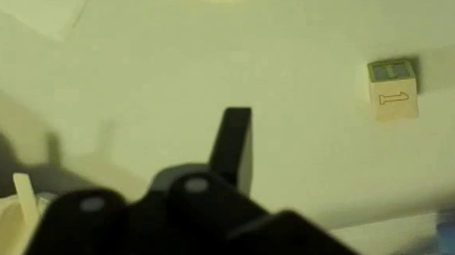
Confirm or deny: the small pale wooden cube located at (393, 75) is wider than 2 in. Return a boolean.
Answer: False
